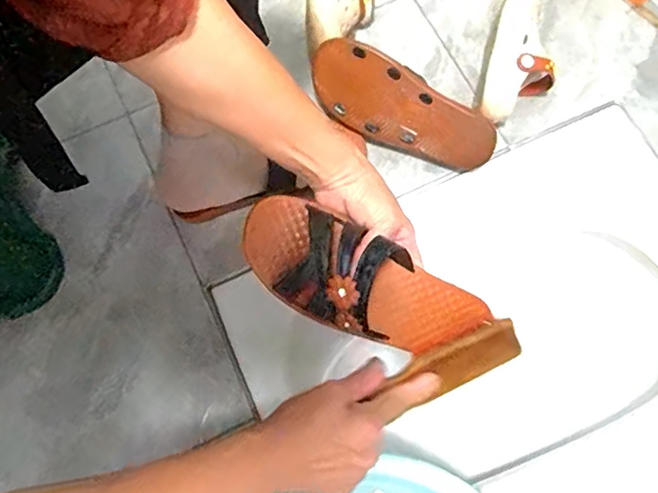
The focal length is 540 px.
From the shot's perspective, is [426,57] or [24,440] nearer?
[24,440]

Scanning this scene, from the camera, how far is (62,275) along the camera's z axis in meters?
0.63

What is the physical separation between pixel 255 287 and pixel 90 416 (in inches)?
8.78

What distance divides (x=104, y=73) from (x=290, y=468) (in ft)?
1.80

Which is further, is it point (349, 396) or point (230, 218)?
point (230, 218)

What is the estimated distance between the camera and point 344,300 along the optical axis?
16.53 inches

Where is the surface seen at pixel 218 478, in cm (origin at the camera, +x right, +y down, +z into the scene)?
(-6.9, 14.6, 34.3)

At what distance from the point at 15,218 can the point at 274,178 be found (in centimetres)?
29.8

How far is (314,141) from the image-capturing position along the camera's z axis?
0.43 metres

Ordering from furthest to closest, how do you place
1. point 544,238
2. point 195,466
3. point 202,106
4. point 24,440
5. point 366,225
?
1. point 544,238
2. point 24,440
3. point 366,225
4. point 202,106
5. point 195,466

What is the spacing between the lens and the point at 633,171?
64.4cm

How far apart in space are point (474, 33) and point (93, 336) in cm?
60.6

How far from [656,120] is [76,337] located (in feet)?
2.42

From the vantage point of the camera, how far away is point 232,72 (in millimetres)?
370

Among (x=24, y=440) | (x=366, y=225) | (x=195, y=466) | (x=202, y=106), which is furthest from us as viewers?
(x=24, y=440)

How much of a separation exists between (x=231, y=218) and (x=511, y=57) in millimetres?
373

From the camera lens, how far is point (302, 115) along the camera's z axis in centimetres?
41.1

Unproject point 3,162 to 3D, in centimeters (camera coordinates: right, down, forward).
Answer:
(-36.0, -9.3, 61.2)

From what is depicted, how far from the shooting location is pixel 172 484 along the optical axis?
328 millimetres

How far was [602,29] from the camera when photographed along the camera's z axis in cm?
69.9

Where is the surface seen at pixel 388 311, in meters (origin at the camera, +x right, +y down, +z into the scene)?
(0.051, 0.056, 0.465)

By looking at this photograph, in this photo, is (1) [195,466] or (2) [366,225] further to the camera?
(2) [366,225]

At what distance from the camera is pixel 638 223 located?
0.64 m
